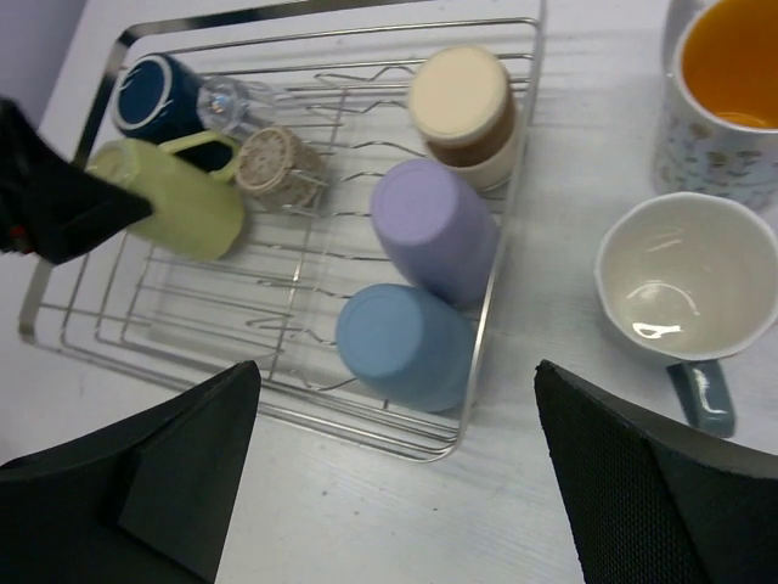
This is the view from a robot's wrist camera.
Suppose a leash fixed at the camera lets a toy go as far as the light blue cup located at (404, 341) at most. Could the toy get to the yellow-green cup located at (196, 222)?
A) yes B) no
B
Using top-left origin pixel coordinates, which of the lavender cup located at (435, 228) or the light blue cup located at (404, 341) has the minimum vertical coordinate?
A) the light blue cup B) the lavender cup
B
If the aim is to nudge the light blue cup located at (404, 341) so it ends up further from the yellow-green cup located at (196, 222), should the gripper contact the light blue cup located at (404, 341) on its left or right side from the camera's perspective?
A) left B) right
A
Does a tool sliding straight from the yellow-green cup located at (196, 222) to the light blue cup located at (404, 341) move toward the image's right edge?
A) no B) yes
B
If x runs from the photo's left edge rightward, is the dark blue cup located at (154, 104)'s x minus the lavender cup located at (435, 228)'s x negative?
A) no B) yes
B
